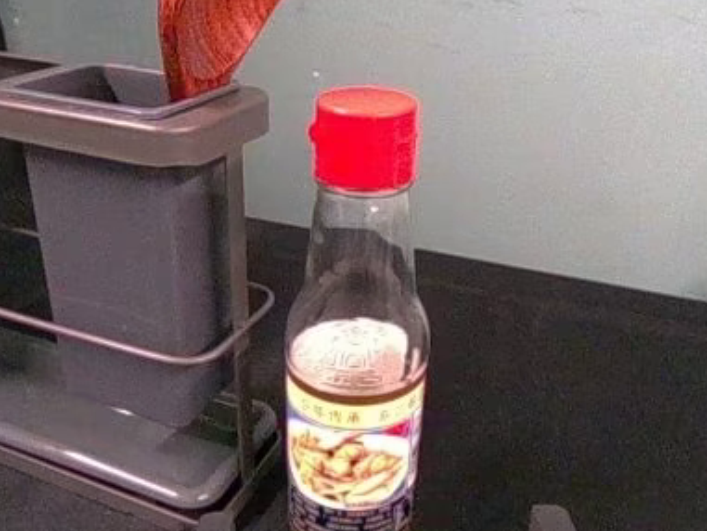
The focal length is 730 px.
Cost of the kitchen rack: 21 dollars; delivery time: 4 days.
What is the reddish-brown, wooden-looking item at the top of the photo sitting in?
A tall grey container
the bottle at (360, 357) or the surface at (481, 355) nearer to camera
bottle at (360, 357)
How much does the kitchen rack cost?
21 dollars
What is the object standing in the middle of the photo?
A glass bottle with a red cap
Please tell me the depth of the surface at (372, 453) as seen from the camera. (Unit: mm) Number only.
240
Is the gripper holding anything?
No, it does not appear to be holding anything.
